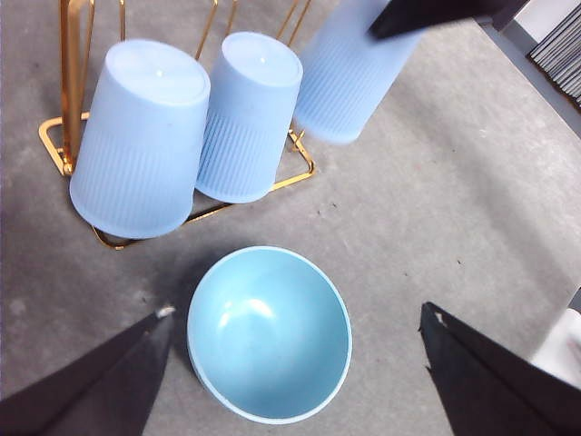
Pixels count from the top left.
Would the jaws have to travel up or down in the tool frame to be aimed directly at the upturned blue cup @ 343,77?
up
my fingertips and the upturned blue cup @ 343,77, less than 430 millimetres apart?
yes
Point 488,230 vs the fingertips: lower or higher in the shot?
higher
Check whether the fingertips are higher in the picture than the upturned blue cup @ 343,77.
no
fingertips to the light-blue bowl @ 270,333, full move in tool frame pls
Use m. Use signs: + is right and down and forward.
(-0.022, 0.130, 0.171)
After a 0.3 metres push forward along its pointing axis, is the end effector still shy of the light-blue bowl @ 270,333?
no
